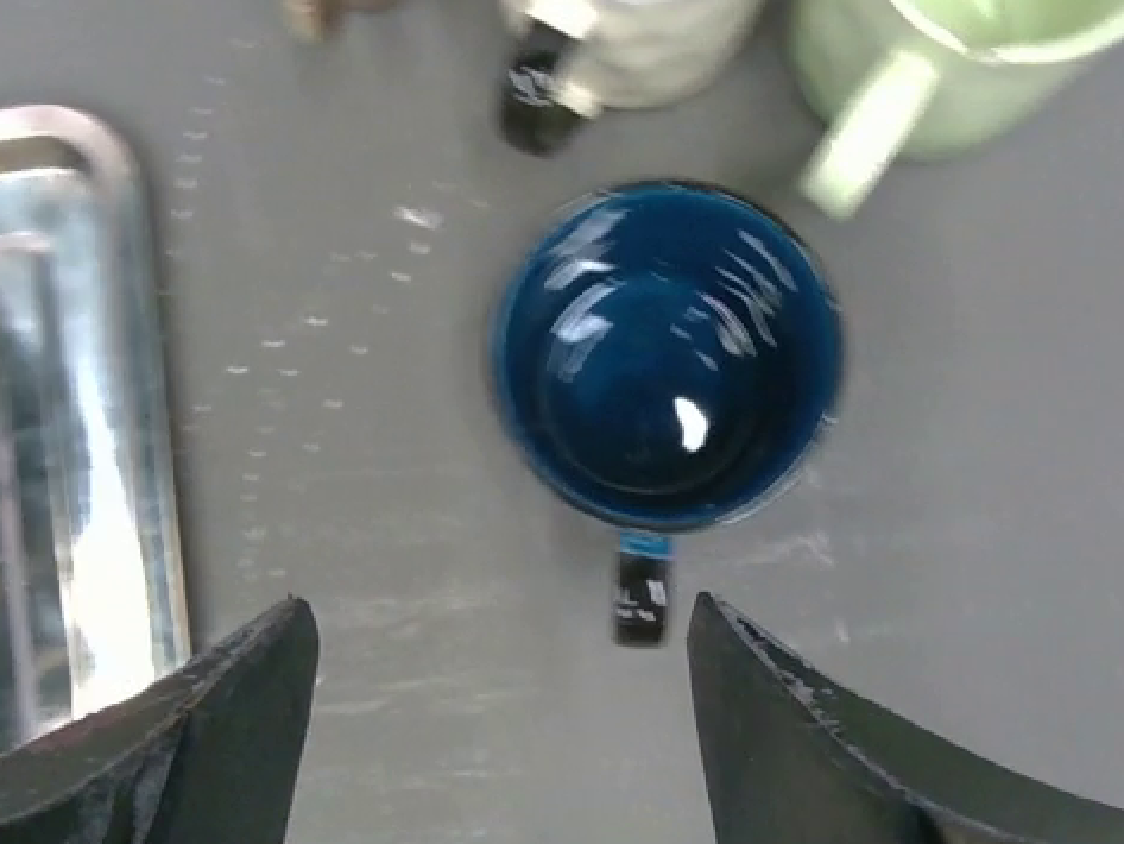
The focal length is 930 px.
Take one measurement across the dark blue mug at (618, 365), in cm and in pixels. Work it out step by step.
Real size ≈ 8.5 cm
Endpoints: (512, 280), (775, 491)
Apparent size = √((775 − 512)² + (491 − 280)²) = 337 px
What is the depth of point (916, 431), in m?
0.310
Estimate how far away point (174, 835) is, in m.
0.086
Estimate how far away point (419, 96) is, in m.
0.321
